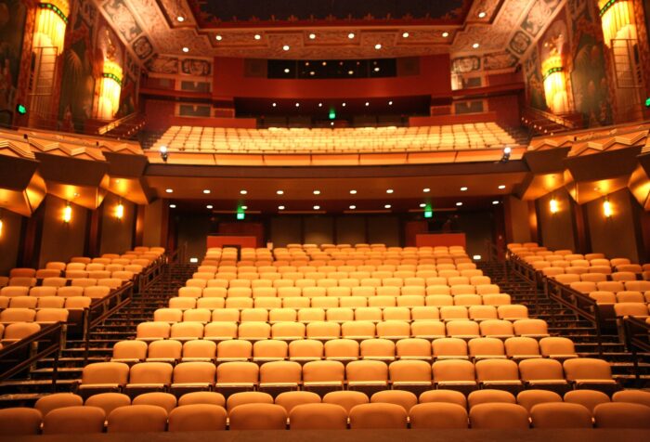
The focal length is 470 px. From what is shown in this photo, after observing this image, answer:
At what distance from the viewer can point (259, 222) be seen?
13914 mm

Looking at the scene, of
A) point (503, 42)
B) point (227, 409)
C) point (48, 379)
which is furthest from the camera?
point (503, 42)

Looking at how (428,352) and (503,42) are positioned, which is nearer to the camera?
(428,352)

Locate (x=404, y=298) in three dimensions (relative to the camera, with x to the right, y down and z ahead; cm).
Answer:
(108, 105, 632)

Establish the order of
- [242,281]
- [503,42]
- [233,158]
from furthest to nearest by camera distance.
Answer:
[503,42]
[233,158]
[242,281]

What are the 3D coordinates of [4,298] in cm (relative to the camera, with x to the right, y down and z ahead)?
(-427, 103, 621)

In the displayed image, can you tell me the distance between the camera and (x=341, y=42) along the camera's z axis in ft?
48.0

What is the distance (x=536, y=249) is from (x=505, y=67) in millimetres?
7524

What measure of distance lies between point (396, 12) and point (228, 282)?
10.2m

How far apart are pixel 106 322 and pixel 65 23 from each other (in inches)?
301

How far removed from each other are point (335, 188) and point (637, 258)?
247 inches

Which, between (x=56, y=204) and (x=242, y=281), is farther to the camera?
(x=56, y=204)

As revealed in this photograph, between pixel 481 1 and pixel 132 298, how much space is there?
38.1ft

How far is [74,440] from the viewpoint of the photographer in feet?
6.64

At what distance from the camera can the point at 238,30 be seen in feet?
45.5

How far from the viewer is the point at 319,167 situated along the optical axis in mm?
10586

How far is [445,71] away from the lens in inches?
590

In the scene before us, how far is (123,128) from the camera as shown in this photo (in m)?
11.8

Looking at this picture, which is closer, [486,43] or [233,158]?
[233,158]

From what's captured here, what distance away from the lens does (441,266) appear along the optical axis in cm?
822

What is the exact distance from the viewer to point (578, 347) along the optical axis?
5.38 m

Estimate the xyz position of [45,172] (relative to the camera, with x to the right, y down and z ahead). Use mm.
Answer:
(-4990, -869, 8320)

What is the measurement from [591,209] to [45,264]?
1113cm
